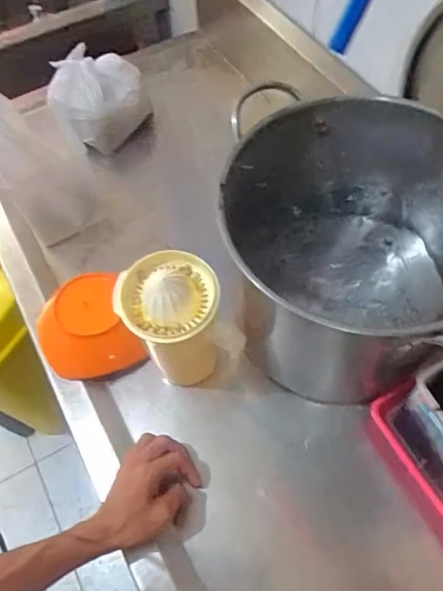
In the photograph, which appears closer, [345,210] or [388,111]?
[388,111]

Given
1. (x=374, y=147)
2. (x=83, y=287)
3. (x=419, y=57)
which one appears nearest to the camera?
(x=419, y=57)

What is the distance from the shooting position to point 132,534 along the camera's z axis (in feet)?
1.641

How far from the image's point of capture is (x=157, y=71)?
1076 mm

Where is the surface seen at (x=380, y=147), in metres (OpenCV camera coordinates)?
(0.206, -0.191, 0.609)

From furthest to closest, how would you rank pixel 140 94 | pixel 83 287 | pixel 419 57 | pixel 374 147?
pixel 140 94
pixel 83 287
pixel 374 147
pixel 419 57

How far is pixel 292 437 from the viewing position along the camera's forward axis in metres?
0.618

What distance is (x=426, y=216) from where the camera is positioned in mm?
626

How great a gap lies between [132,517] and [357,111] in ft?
1.777

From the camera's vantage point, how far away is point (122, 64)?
91.2cm

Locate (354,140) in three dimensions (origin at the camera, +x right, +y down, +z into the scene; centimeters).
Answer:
(17.2, -20.0, 61.0)

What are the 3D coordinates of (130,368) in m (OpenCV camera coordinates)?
(-0.132, 0.107, 0.673)

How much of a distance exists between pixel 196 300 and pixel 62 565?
0.314 m

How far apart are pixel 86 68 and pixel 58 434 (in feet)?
3.424

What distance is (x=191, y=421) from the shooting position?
0.642 metres

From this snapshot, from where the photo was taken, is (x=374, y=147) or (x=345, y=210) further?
(x=345, y=210)

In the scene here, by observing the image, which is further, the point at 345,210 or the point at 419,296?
the point at 345,210

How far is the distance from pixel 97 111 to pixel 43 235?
0.259 m

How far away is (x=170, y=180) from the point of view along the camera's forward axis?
90.7 cm

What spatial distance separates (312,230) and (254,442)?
0.318m

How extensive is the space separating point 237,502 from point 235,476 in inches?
1.27

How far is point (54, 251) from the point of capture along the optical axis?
0.798 meters

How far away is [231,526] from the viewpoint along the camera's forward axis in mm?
574
